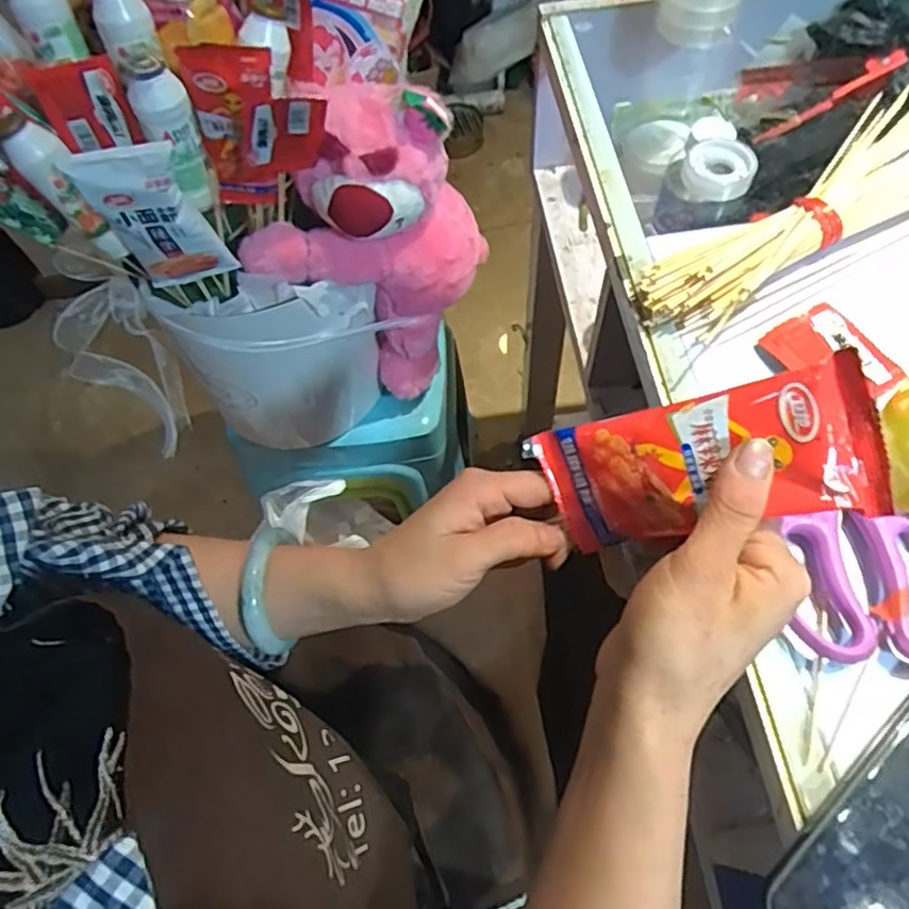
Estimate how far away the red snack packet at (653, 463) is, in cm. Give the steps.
Opposite edges: (556, 509), (880, 420)
Actual size ≈ 14.4 cm
Size in the image = sqrt((880 - 556)^2 + (509 - 420)^2) = 336 px
Focal length ≈ 670 px
Depth = focal length * actual size / size in the image = 670 * 14.4 / 336 = 28.7 cm
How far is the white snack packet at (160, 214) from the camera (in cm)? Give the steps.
Opposite edges: (59, 165), (239, 267)
Actual size ≈ 15.7 cm
Size in the image = sqrt((239 - 59)^2 + (267 - 165)^2) = 207 px
Depth = focal length * actual size / size in the image = 670 * 15.7 / 207 = 50.8 cm
